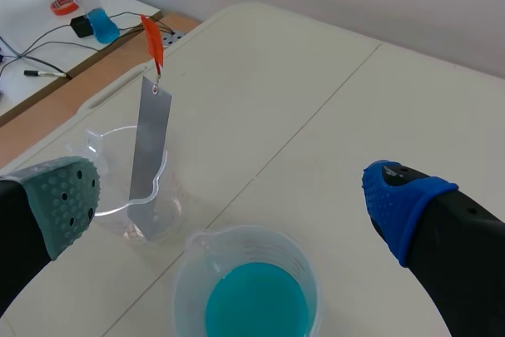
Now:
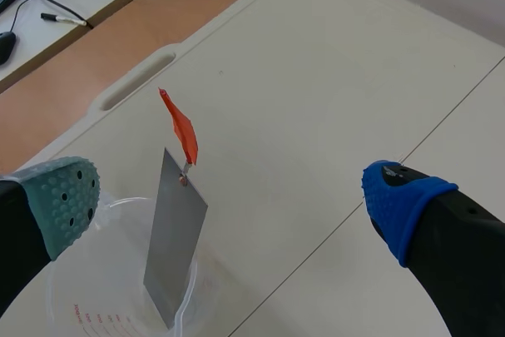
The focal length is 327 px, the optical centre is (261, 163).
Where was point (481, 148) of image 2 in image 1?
[369, 97]
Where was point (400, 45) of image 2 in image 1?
[311, 44]
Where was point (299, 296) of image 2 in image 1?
[249, 204]
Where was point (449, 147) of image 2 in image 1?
[348, 99]
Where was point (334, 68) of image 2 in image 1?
[266, 63]
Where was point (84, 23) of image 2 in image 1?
[64, 75]
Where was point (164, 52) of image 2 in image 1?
[136, 69]
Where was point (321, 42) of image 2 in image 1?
[255, 48]
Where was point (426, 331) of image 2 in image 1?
[341, 210]
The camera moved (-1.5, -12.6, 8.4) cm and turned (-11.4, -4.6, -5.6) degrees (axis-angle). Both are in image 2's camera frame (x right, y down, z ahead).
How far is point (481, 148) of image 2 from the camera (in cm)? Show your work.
Same point in image 1: (369, 97)
Lens distortion: small
Corrected for the turn = (369, 97) rotated by (11.4, 4.6, 5.6) degrees = (417, 36)
Parallax in y = 36 - 148 = -112 px
Pixels from centre = 36 - 163 = -127 px
Depth = (focal length * move down - pixels from centre * move ahead) / parallax = (327 * (-12.6) - (-127) * 8.4) / (-112) = (-4120.2 - (-1066.8)) / (-112) = -3053.4 / (-112) = 27.3 cm
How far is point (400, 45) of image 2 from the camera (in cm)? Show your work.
Same point in image 1: (311, 44)
Lens distortion: small
Corrected for the turn = (311, 44) rotated by (11.4, 4.6, 5.6) degrees = (361, -32)
Parallax in y = -32 - 45 = -77 px
Pixels from centre = -32 - 163 = -195 px
Depth = (focal length * move down - pixels from centre * move ahead) / parallax = (327 * (-12.6) - (-195) * 8.4) / (-77) = (-4120.2 - (-1638)) / (-77) = -2482.2 / (-77) = 32.2 cm
